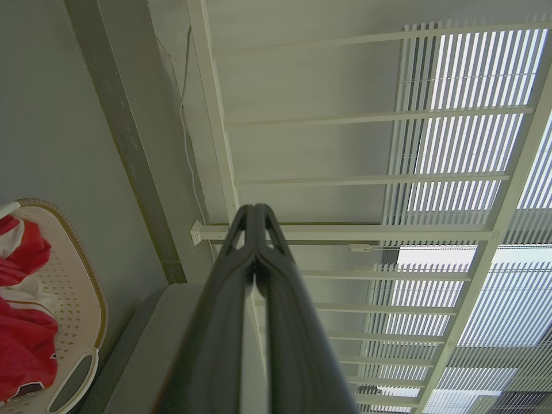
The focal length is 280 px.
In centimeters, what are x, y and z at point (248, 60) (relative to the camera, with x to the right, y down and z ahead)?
(-8.7, -45.6, 85.2)

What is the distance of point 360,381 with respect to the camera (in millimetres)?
1475

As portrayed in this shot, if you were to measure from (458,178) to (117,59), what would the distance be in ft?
3.103

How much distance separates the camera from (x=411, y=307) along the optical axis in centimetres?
117.4

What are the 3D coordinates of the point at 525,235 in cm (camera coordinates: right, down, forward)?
(88.0, 10.0, 106.7)

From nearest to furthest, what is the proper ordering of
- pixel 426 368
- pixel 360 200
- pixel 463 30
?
pixel 463 30 < pixel 360 200 < pixel 426 368

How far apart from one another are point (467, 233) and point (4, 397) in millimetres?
1138

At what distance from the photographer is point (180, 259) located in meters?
0.904

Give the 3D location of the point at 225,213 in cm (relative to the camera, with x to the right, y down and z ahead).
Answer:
(-21.3, 2.4, 115.8)

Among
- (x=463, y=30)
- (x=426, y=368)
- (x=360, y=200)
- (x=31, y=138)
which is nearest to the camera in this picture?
(x=31, y=138)

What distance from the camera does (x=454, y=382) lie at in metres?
1.518

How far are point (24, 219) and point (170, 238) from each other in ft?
1.662

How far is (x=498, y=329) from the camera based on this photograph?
1.298m

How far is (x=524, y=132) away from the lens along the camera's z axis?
0.761m

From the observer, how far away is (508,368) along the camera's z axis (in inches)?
56.54

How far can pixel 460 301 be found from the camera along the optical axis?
1102 mm

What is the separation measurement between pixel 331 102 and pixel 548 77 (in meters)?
0.520

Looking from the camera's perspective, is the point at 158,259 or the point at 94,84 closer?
the point at 94,84

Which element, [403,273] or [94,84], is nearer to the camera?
[94,84]

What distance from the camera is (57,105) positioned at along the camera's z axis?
500mm

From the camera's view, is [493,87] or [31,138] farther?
[493,87]

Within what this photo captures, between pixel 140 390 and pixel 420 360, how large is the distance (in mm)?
1269

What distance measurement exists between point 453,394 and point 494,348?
420 millimetres
